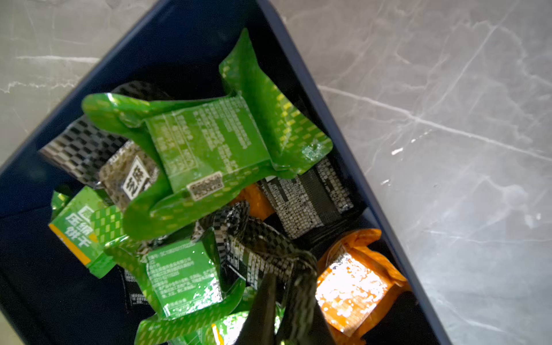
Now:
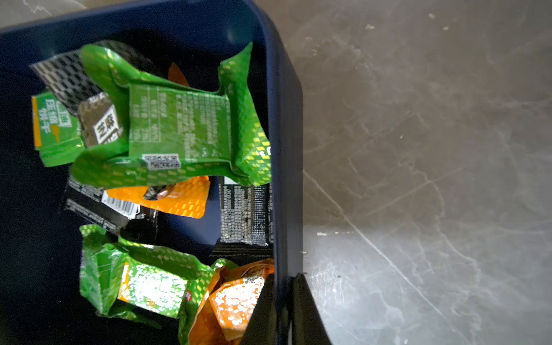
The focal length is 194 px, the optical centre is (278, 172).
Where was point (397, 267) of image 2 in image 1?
[496, 141]
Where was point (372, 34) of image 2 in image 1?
out of view
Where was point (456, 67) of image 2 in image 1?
out of view
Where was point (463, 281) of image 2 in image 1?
out of view
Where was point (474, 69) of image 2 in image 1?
out of view
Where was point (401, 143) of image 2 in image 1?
[446, 4]
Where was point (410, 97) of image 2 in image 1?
out of view
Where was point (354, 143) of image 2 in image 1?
[394, 33]
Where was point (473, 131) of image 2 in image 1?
out of view
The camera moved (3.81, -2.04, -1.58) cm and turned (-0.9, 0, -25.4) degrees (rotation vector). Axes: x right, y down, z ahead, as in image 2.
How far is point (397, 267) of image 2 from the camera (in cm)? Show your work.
In image 1: (496, 141)
Lens distortion: small, but non-square pixels can throw off triangulation
Estimated depth: about 11.7 cm
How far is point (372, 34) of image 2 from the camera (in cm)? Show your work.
In image 1: out of view, so can't triangulate
Estimated depth: about 10.7 cm
